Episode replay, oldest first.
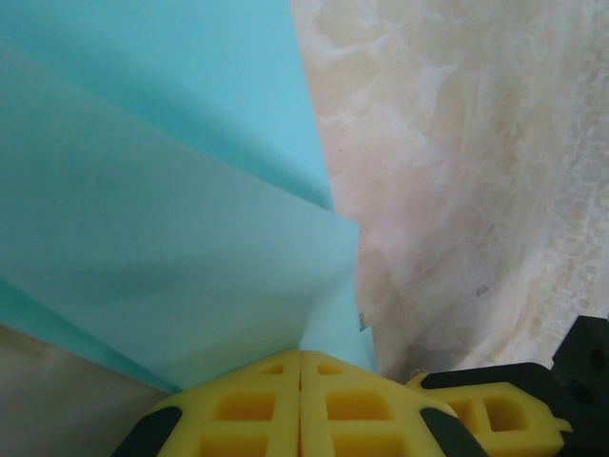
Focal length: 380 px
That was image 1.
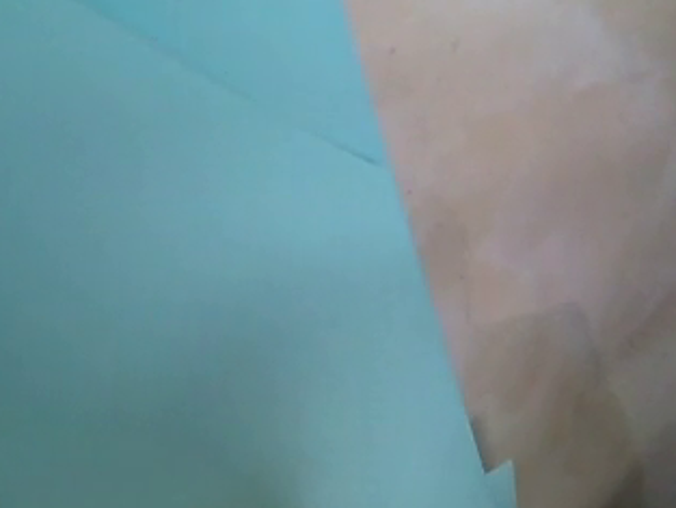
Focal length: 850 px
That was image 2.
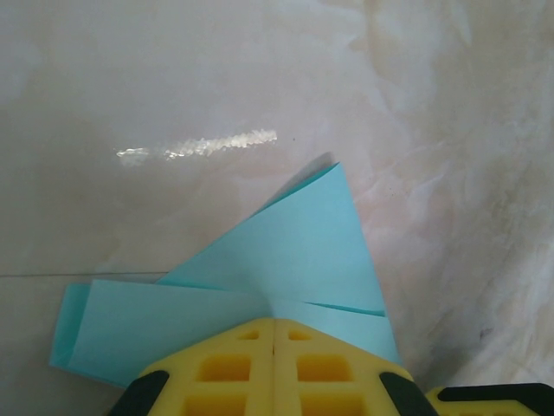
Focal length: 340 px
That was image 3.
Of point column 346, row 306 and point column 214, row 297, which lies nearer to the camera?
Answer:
Point column 214, row 297
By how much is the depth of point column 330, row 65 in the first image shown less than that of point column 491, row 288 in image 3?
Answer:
91 millimeters
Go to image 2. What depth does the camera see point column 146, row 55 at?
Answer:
~73 millimeters
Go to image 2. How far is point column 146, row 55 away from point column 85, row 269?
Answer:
~19 millimeters
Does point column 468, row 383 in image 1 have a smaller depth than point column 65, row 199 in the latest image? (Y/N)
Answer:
N
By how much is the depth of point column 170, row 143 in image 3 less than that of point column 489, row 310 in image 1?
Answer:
114 millimeters
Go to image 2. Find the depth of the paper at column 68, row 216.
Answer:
~70 millimeters
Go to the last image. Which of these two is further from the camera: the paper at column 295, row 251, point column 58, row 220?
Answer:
The paper at column 295, row 251
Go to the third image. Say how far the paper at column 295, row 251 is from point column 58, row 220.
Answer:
~57 millimeters
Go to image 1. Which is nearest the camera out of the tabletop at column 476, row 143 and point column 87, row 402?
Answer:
Point column 87, row 402
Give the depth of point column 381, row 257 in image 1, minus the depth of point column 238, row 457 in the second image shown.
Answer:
29 millimeters
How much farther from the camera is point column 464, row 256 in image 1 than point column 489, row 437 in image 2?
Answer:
39 millimeters
